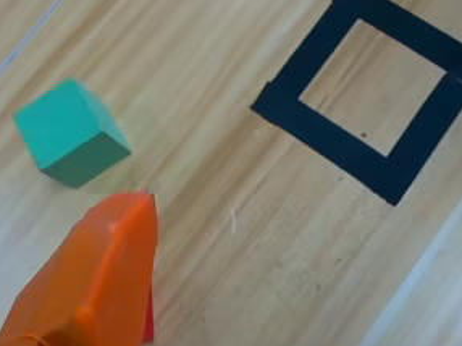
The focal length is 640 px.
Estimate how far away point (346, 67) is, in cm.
37.4
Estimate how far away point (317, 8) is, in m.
0.387
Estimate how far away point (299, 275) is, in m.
0.345
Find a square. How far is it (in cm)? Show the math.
Position in the image: (390, 175)
Edge pixels: (305, 39), (443, 135)
Size in the image = sqrt((443 - 305)^2 + (135 - 39)^2) = 168 px
True size: about 10.1 cm
Depth = focal length * true size / size in the image = 640 * 10.1 / 168 = 38.5 cm
